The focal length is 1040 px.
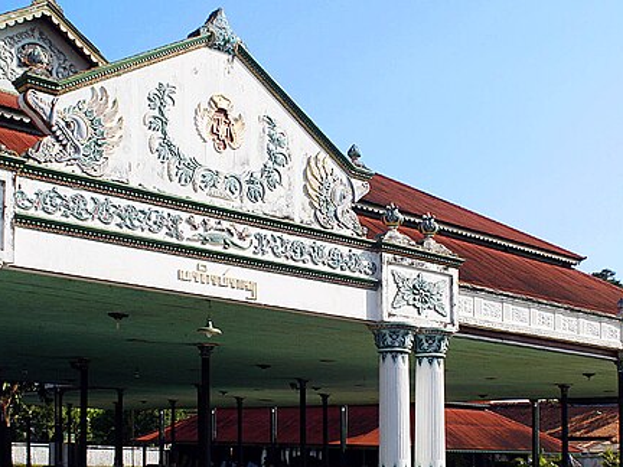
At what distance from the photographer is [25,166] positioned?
1280cm

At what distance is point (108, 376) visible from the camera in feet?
104

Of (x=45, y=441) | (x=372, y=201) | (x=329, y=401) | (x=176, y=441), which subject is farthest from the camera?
(x=45, y=441)

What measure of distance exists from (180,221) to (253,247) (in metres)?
1.37

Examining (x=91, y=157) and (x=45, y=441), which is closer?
(x=91, y=157)

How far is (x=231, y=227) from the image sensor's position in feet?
49.6

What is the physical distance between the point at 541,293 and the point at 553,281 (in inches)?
88.3

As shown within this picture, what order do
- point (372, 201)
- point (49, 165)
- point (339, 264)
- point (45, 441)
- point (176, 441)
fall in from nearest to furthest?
point (49, 165) → point (339, 264) → point (372, 201) → point (176, 441) → point (45, 441)

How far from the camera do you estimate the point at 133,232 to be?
13851 mm

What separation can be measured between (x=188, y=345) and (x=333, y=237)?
6.55 metres

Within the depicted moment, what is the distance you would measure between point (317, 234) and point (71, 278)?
4.45 metres

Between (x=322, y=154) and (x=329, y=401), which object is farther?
(x=329, y=401)

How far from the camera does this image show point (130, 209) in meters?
13.9

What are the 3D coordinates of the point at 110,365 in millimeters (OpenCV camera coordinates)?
(-5346, 3512, 27607)

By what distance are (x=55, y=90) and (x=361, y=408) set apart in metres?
33.3

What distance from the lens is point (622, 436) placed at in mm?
23052

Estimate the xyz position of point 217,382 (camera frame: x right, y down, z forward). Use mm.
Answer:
(-3012, 4764, 33009)

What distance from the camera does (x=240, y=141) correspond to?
15558 mm

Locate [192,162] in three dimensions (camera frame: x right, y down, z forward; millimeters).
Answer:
(-1684, -1008, 14825)

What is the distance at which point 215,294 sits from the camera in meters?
14.7

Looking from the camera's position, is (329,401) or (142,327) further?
(329,401)

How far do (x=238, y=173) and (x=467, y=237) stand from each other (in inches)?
369

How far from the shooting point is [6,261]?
40.6 feet
